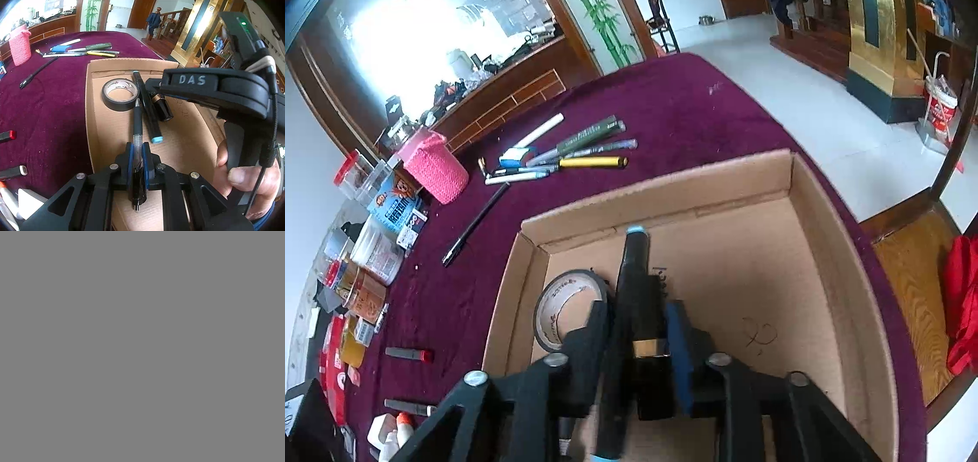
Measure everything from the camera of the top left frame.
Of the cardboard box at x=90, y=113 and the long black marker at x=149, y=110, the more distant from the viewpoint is the long black marker.
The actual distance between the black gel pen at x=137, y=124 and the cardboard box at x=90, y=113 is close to 60 mm.
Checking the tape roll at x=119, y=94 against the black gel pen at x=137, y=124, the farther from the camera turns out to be the tape roll.
